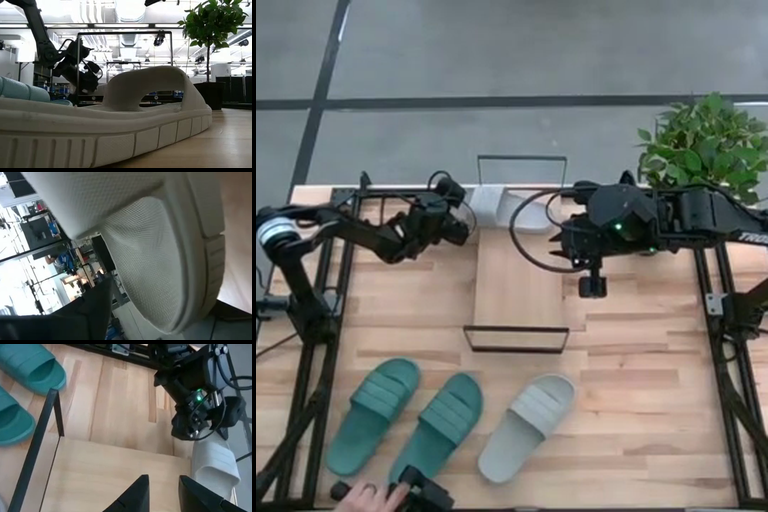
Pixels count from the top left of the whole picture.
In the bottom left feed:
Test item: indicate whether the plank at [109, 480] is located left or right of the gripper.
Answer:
left
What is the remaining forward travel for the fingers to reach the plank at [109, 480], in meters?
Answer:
0.234
